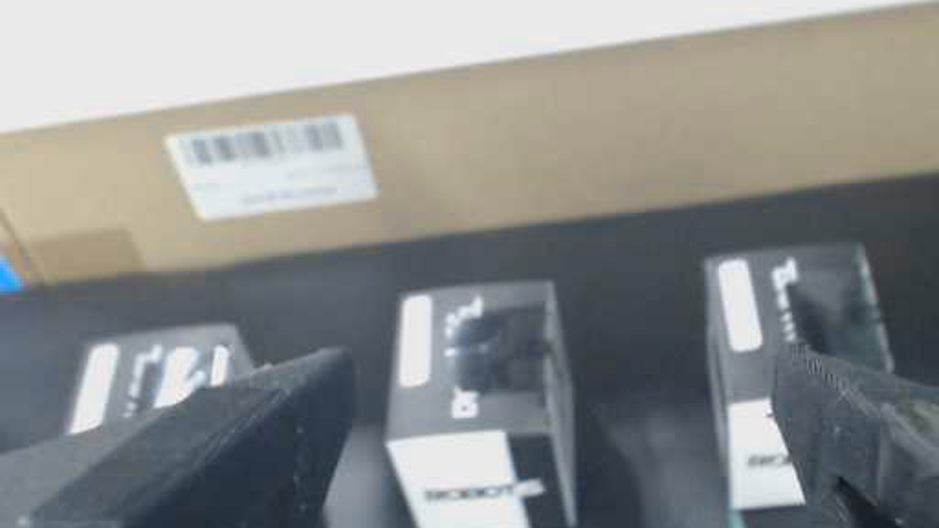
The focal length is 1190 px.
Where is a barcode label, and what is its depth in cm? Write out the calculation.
Location: (274, 165)
Endpoints: (178, 179), (370, 156)
Apparent size = sqrt((370 - 178)^2 + (179 - 156)^2) = 193 px
Real size: about 7.2 cm
Depth = focal length * real size / apparent size = 1190 * 7.2 / 193 = 44.4 cm
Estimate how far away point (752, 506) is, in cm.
37.0
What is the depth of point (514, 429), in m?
0.335
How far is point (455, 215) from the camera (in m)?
0.464
